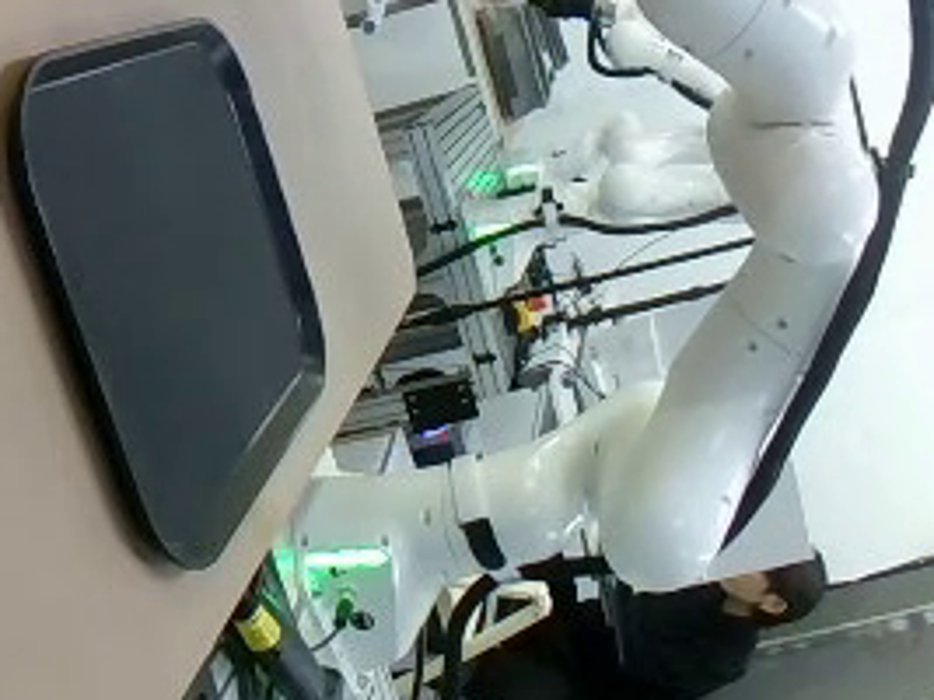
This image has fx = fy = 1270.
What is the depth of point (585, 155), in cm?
302.4
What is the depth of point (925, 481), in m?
3.921
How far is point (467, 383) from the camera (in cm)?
294.0
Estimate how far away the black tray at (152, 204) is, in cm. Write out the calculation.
Physical span ≈ 26.6 cm
Opposite edges: (101, 42), (250, 505)
Apparent span = √((250 - 101)² + (505 - 42)²) = 486 px
Distance from the camera = focal length · physical span / apparent span = 1270 · 26.6 / 486 = 69.5 cm
